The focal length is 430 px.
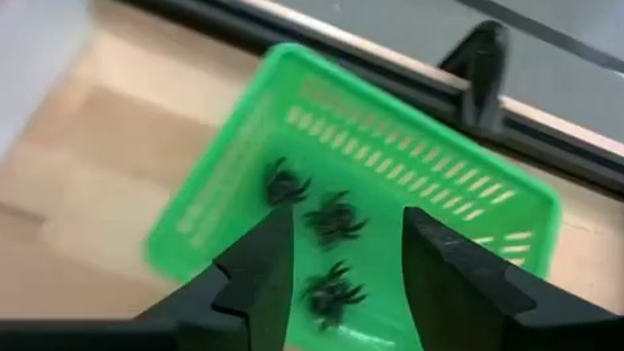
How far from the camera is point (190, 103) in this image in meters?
0.235

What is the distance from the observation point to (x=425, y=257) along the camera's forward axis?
0.090 metres

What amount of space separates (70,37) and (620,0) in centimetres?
204.4

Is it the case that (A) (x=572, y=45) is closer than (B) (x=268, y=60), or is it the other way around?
(B) (x=268, y=60)

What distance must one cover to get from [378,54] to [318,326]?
15.5cm

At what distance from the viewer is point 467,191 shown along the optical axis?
222 mm

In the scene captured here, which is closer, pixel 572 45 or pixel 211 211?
pixel 211 211

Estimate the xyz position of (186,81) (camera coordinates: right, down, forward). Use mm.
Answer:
(-70, -52, 239)

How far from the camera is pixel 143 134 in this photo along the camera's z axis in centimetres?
22.5

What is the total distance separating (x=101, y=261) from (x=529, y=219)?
0.203 metres

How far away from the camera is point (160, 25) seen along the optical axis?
0.808ft

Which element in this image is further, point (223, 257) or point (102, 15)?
point (102, 15)

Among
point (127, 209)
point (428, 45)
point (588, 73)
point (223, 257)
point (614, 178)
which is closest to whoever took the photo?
point (223, 257)

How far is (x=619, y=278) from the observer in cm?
25.4

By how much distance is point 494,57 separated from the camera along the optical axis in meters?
0.244

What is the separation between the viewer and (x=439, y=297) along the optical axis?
8.4 cm

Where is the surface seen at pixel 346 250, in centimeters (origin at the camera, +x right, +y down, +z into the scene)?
(1.8, 3.9, 22.5)

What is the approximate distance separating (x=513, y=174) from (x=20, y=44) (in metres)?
0.223

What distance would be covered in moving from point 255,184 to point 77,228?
0.282 feet

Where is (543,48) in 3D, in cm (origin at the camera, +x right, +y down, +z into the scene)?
(80.2, -44.0, 146.7)

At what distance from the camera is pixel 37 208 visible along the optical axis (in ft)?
0.664

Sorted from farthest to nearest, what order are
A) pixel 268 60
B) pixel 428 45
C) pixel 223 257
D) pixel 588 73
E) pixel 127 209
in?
1. pixel 588 73
2. pixel 428 45
3. pixel 127 209
4. pixel 268 60
5. pixel 223 257

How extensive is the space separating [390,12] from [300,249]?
1.318 metres
